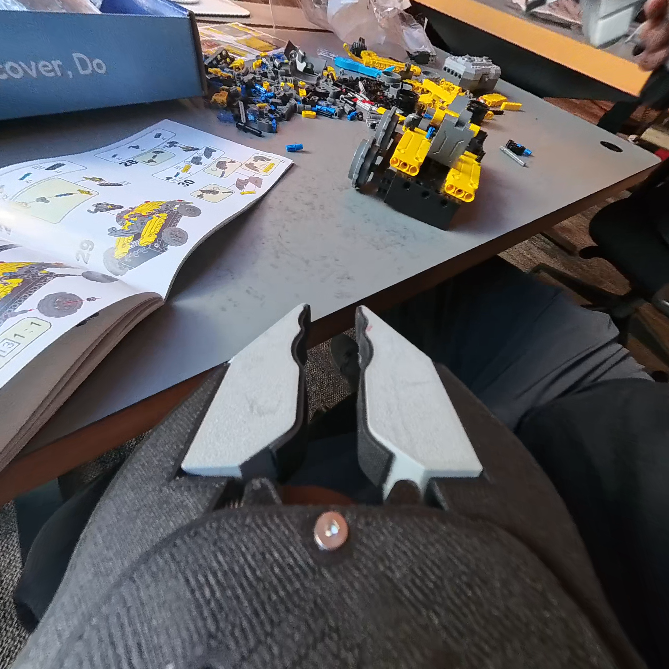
From the viewpoint of this photo, the surface at <130, 278> is 15.1 centimetres away.
The surface at <637, 127> and the surface at <188, 476> differ in depth, and the closer of them is the surface at <188, 476>.
Between the surface at <43, 207> and the surface at <568, 302>, the lens is nearest to the surface at <43, 207>.
Of the surface at <413, 260> and the surface at <345, 115>, the one sitting further away is the surface at <345, 115>.
